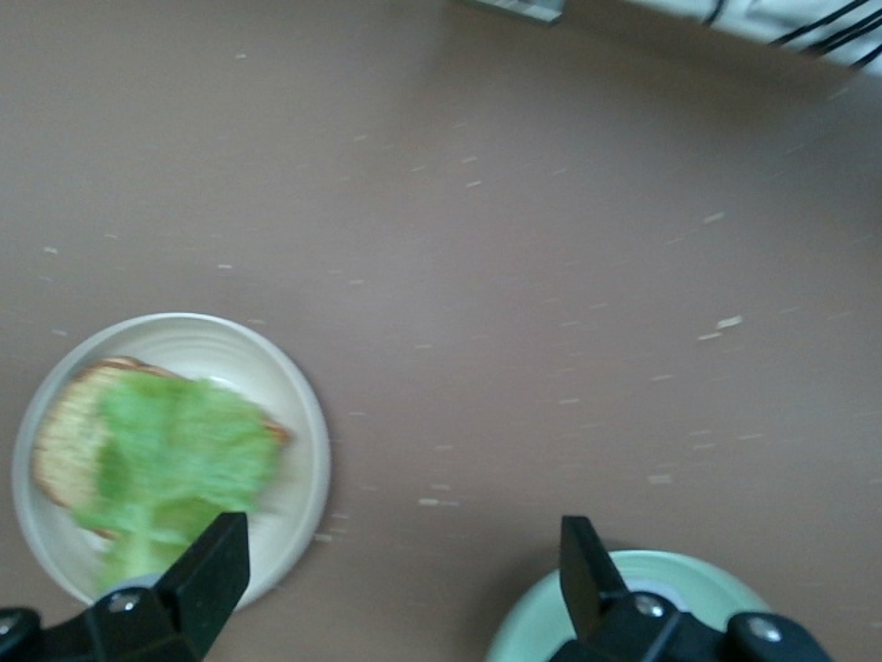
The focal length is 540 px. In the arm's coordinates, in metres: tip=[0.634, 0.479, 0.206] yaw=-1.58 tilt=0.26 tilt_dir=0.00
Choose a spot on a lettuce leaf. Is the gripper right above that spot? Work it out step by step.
Lettuce leaf: at (188, 455)
Going straight down, the gripper lands at: (428, 463)
Offset right in the picture ≈ -0.156 m
Offset up in the picture ≈ 0.009 m
Picture right, in the arm's axes = (cos(yaw), sin(yaw)) = (cos(-1.58), sin(-1.58)) = (-0.009, -1.000)
Picture up, in the arm's axes = (-sin(yaw), cos(yaw)) = (1.000, -0.009)
Move = offset right * picture right + offset up * picture up = -0.156 * (-0.009, -1.000) + 0.009 * (1.000, -0.009) = (0.010, 0.156) m
New position = tip + move = (0.634, 0.479) + (0.010, 0.156) = (0.644, 0.635) m
Distance to move = sqrt(0.010^2 + 0.156^2) = 0.156 m
Lined up (within 0.02 m)? 0.156 >= 0.02, so no
